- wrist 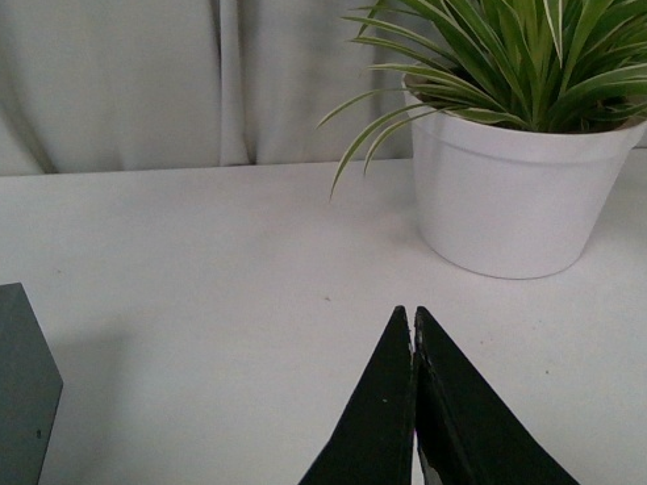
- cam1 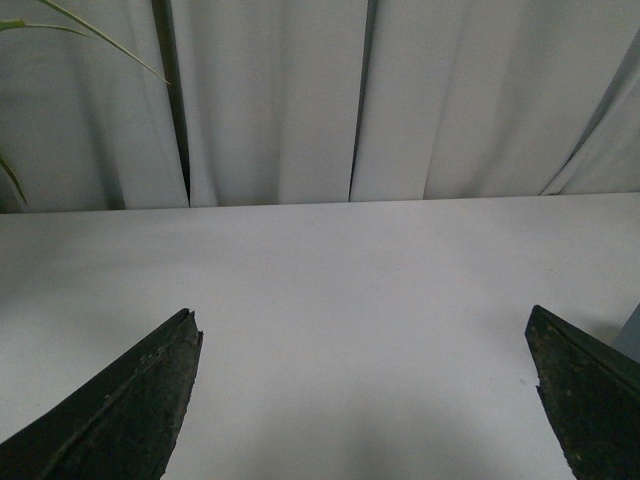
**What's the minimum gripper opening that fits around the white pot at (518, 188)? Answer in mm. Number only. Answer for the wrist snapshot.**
138

